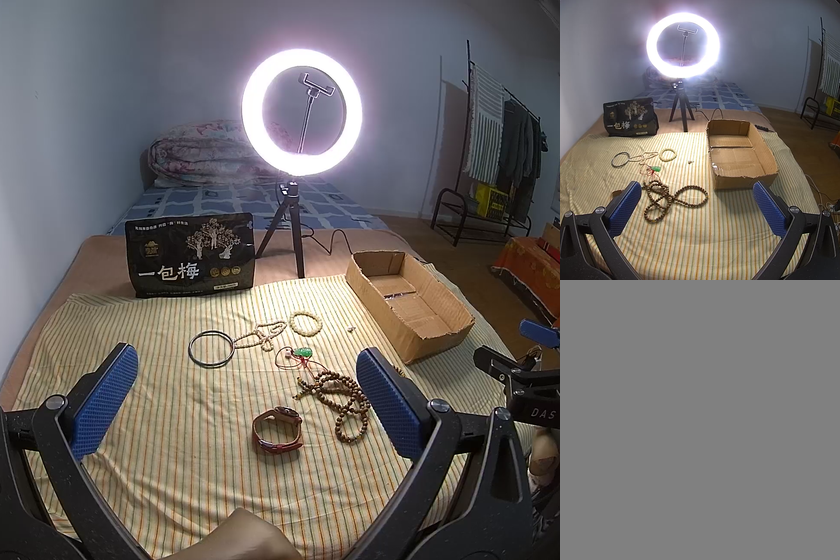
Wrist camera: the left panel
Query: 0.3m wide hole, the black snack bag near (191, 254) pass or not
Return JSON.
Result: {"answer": true}
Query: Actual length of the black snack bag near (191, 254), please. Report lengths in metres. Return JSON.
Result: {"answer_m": 0.237}
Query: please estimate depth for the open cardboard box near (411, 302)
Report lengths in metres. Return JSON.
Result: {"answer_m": 0.481}
